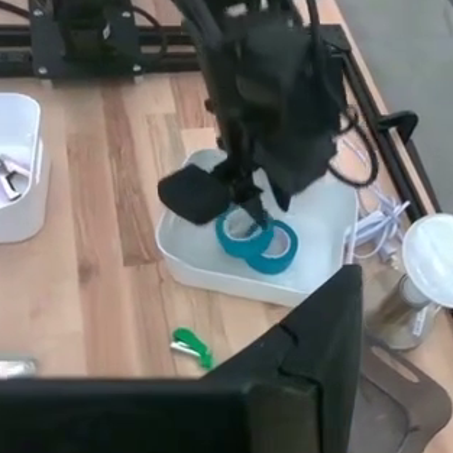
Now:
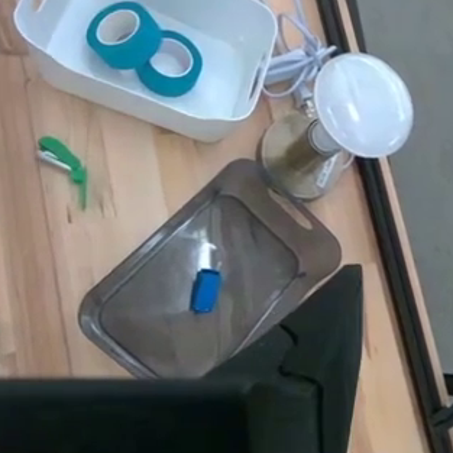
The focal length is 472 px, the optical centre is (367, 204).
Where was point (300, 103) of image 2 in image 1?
[386, 258]
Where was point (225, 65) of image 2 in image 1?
[319, 238]
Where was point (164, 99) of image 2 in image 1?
[269, 278]
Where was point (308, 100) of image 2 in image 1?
[393, 255]
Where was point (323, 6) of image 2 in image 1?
[391, 168]
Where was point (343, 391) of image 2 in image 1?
on the gripper
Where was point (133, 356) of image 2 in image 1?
out of view
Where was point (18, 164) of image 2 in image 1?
[157, 356]
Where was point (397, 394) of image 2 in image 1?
out of view
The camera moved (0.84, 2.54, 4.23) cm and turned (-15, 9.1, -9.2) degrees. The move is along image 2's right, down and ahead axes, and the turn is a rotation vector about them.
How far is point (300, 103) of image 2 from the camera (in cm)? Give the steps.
In image 1: (386, 258)
Lens distortion: small
Corrected for the turn = (386, 258) rotated by (15, -9.1, 9.2) degrees = (312, 130)
Disparity in y = 130 - 103 = 27 px
Pixels from centre = 130 - 204 = -74 px
Depth = (focal length * move down - pixels from centre * move ahead) / disparity = (472 * 2.54 - (-74) * 4.23) / 27 = (1198.88 - (-313.02)) / 27 = 1511.9 / 27 = 56.0 cm
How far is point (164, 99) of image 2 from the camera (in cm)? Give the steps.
In image 1: (269, 278)
Lens distortion: small
Corrected for the turn = (269, 278) rotated by (15, -9.1, 9.2) degrees = (187, 131)
Disparity in y = 131 - 99 = 32 px
Pixels from centre = 131 - 204 = -73 px
Depth = (focal length * move down - pixels from centre * move ahead) / disparity = (472 * 2.54 - (-73) * 4.23) / 32 = (1198.88 - (-308.79)) / 32 = 1507.67 / 32 = 47.1 cm
